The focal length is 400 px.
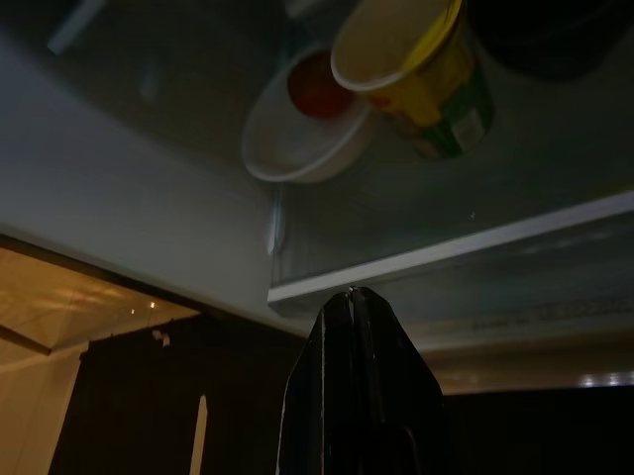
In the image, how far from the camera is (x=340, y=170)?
331mm

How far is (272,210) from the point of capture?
0.382 m

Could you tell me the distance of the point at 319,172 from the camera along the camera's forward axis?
0.325 m

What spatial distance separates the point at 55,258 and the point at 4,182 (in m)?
0.051

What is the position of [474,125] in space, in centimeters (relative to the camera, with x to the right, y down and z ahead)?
(10.3, -6.9, 26.0)

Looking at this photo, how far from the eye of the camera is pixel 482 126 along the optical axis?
265 mm

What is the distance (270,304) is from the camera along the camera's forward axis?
332mm

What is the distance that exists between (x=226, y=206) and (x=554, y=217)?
0.246 m

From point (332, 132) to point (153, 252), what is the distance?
0.578 feet

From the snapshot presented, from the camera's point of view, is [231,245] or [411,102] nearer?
[411,102]

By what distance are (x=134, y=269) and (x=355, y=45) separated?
0.678 ft

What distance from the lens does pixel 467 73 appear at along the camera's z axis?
22.9 cm

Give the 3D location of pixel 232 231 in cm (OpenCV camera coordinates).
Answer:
(-7.3, 0.0, 34.5)

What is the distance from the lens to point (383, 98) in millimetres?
232

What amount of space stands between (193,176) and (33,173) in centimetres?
11.4

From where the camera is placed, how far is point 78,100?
265 mm

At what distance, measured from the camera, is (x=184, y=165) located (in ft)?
1.055

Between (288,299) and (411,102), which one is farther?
(288,299)

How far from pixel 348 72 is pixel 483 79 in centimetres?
8.6

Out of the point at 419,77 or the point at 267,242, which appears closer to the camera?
the point at 419,77

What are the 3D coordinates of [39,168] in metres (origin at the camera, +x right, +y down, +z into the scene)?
(-0.166, -0.037, 0.237)
